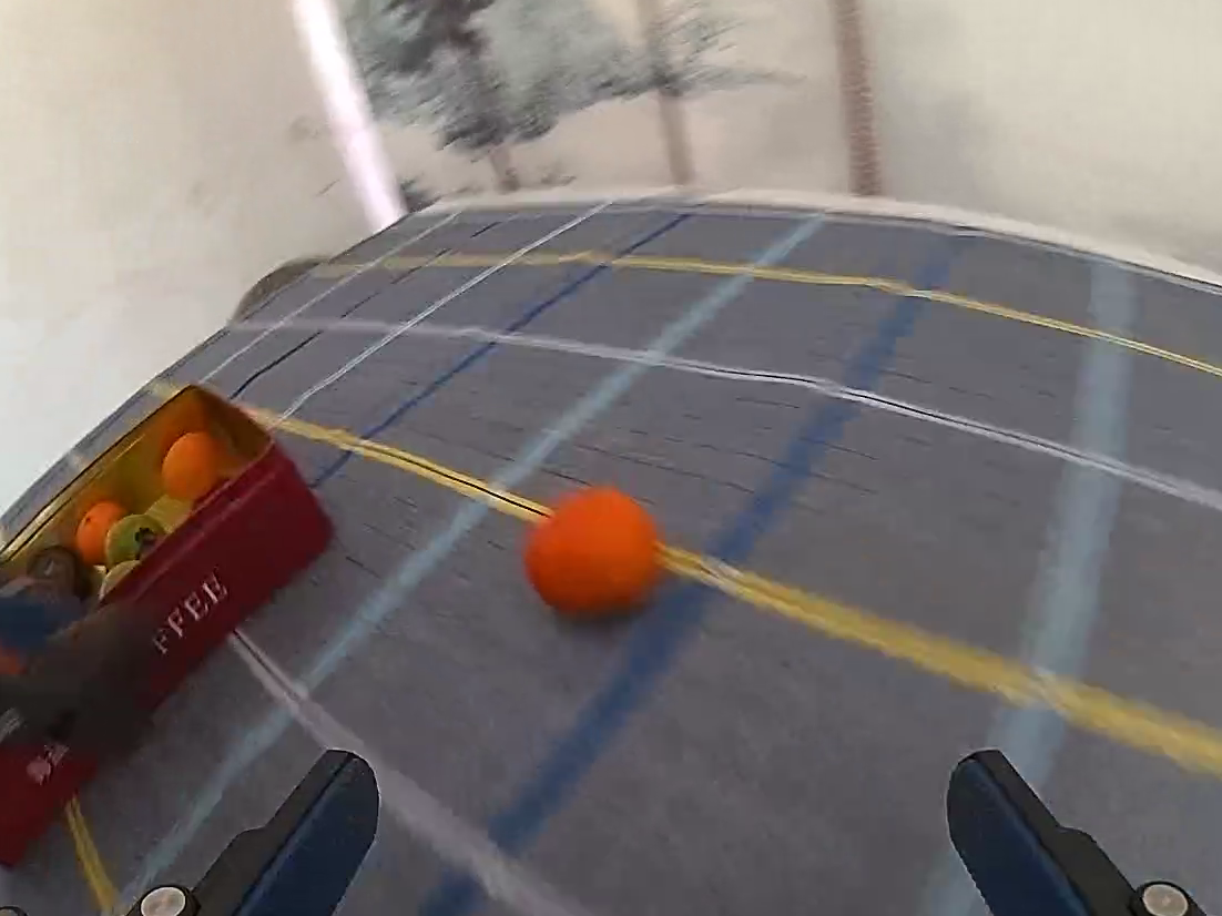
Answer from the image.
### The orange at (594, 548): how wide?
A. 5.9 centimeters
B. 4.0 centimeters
B.

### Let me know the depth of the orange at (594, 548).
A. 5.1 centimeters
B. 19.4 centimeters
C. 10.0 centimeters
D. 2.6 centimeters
B.

